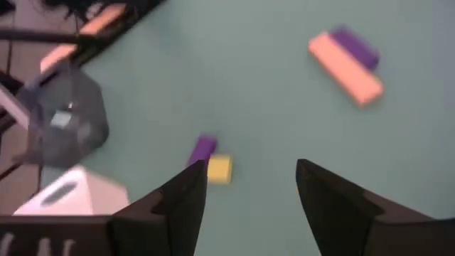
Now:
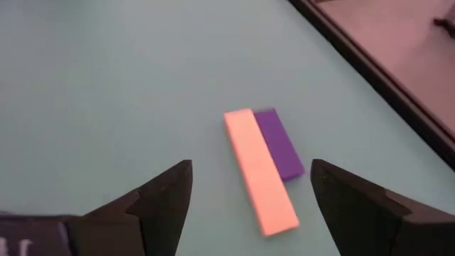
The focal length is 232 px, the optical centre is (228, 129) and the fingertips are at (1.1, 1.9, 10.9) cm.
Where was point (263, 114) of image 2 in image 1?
[337, 34]
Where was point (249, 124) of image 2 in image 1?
[329, 43]
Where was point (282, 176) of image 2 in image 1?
[367, 65]
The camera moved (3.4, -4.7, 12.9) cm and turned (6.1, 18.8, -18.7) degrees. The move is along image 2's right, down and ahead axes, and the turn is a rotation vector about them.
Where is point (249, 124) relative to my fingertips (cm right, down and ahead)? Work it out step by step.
Same point in image 1: (329, 43)
Lens distortion: small
Corrected for the turn = (329, 43) rotated by (-6.1, -18.8, 18.7) degrees = (262, 97)
Disparity in y = 97 - 124 = -27 px
Pixels from centre = 97 - 129 = -32 px
Depth = (focal length × move down - pixels from centre × move ahead) / disparity = (232 × (-4.7) - (-32) × 12.9) / (-27) = (-1090.4 - (-412.8)) / (-27) = -677.6 / (-27) = 25.1 cm
Right of the camera = (x - centre x) × depth / focal length = (249 - 228) × 25.1 / 232 = 2.3 cm
Down from the camera = (y - centre y) × depth / focal length = (124 - 129) × 25.1 / 232 = -0.5 cm
Offset = (right, down, depth) - fingertips = (2.3, -0.5, 25.1) - (1.1, 1.9, 10.9) = (1.2, -2.4, 14.2) cm
Between the fingers? no
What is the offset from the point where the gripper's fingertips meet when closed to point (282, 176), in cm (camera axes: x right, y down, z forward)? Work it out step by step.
Same point in image 1: (367, 65)
Lens distortion: small
Corrected for the turn = (367, 65) rotated by (-6.1, -18.8, 18.7) degrees = (285, 127)
Disparity in y = 127 - 176 = -49 px
Pixels from centre = 127 - 129 = -2 px
Depth = (focal length × move down - pixels from centre × move ahead) / disparity = (232 × (-4.7) - (-2) × 12.9) / (-49) = (-1090.4 - (-25.8)) / (-49) = -1064.6 / (-49) = 21.7 cm
Right of the camera = (x - centre x) × depth / focal length = (282 - 228) × 21.7 / 232 = 5.1 cm
Down from the camera = (y - centre y) × depth / focal length = (176 - 129) × 21.7 / 232 = 4.4 cm
Offset = (right, down, depth) - fingertips = (5.1, 4.4, 21.7) - (1.1, 1.9, 10.9) = (4.0, 2.5, 10.8) cm
Between the fingers? no
